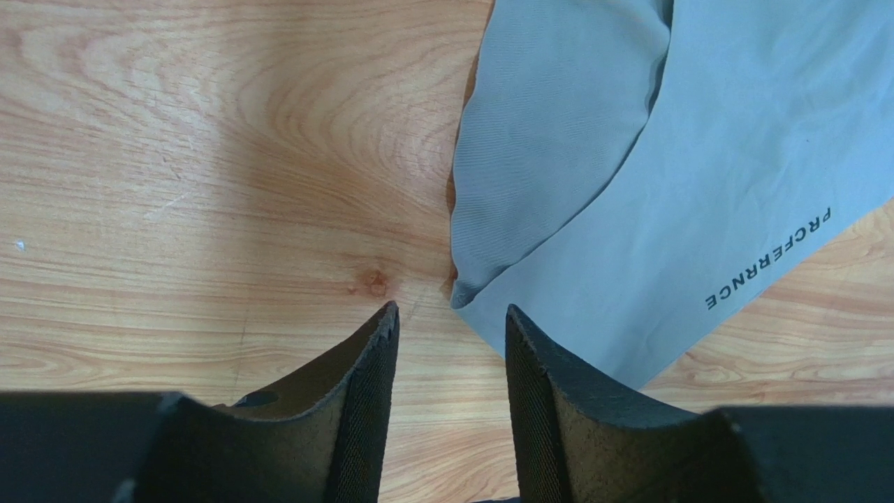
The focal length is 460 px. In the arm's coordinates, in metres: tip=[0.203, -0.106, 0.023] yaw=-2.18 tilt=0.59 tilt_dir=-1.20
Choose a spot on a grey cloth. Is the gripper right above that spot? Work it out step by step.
Grey cloth: pixel (466, 294)
Going straight down, the gripper lands at: (433, 289)
Offset right in the picture ≈ 0.013 m
Offset up in the picture ≈ -0.004 m
Picture right, in the arm's axes = (cos(yaw), sin(yaw)) = (cos(-2.18), sin(-2.18)) = (-0.572, -0.820)
Picture up, in the arm's axes = (-sin(yaw), cos(yaw)) = (0.820, -0.572)
Move = offset right × picture right + offset up × picture up = 0.013 × (-0.572, -0.820) + (-0.004) × (0.820, -0.572) = (-0.011, -0.008) m
Goal = tip + move = (0.203, -0.106) + (-0.011, -0.008) = (0.192, -0.114) m
Length of the move = √((-0.011)² + (-0.008)²) = 0.014 m
Lined up (within 0.02 m)? 0.014 < 0.02, so yes
